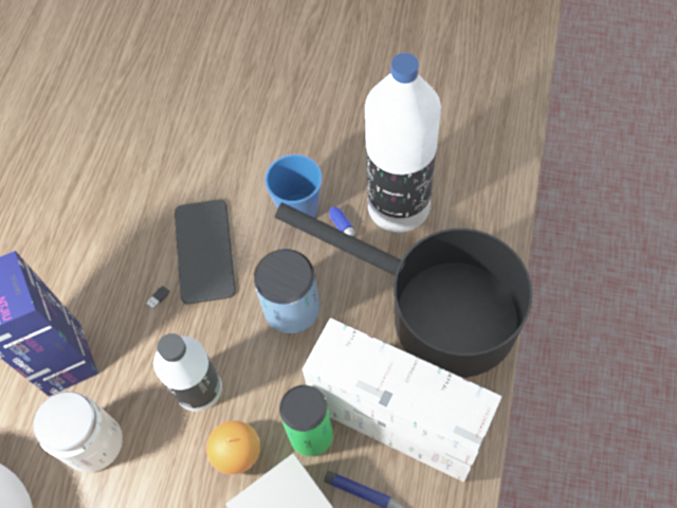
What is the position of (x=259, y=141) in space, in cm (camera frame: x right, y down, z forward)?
(-11.6, -16.6, 123.9)

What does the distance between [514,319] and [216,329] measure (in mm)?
394

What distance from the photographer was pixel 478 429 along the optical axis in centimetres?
87.5

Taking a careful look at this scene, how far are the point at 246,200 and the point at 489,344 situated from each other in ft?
1.30

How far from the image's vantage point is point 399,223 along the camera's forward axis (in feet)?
3.75

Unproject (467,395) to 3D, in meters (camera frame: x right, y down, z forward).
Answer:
(0.137, 0.151, 0.891)

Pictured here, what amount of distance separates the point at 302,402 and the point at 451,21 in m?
0.70

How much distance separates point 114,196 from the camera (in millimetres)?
1209

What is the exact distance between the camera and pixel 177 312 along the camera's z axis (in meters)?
1.13

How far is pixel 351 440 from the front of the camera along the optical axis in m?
1.04

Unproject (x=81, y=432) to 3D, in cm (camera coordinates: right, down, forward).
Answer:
(-28.5, 19.8, 94.5)

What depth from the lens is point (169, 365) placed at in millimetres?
947

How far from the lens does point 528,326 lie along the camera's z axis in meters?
1.88

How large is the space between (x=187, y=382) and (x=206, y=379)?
0.121ft

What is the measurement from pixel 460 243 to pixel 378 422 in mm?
268

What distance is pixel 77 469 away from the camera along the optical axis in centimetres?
102.4

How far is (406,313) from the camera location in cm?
110.6

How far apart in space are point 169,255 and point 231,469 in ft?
1.06
